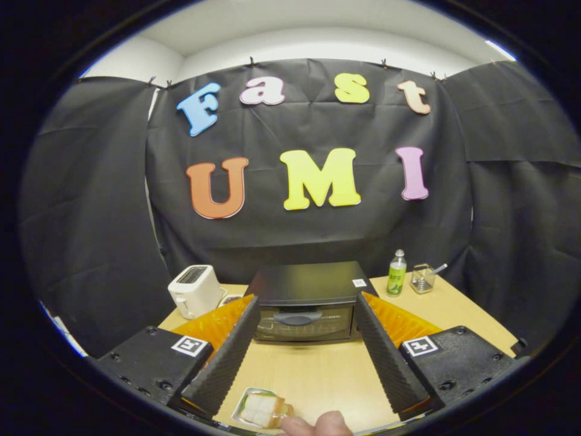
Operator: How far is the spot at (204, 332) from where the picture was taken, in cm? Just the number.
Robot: 8.2
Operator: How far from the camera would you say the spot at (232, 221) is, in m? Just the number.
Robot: 0.864
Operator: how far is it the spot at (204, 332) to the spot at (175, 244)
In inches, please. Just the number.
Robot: 38.3
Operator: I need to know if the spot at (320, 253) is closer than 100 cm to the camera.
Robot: yes
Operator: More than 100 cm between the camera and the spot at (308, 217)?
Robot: no
